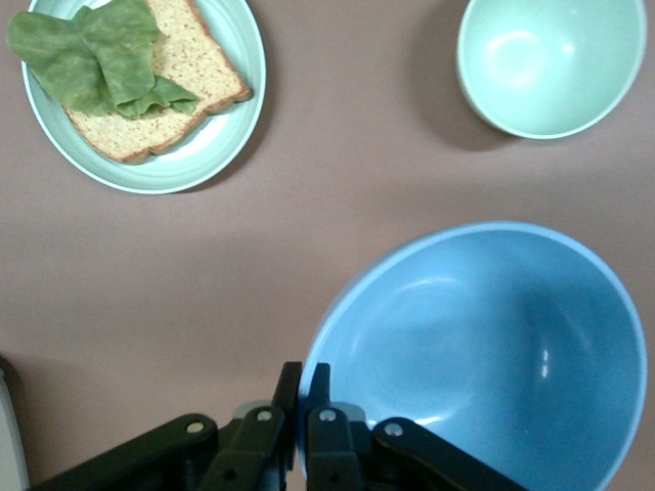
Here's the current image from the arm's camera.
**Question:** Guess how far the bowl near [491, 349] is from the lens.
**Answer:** About 7.2 in.

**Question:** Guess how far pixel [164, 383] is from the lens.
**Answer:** About 15.6 in.

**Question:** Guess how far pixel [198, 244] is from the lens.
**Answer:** About 14.7 in.

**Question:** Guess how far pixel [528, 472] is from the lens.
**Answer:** About 6.7 in.

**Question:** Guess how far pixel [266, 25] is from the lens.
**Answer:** About 13.4 in.

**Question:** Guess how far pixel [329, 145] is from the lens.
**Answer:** About 14.0 in.

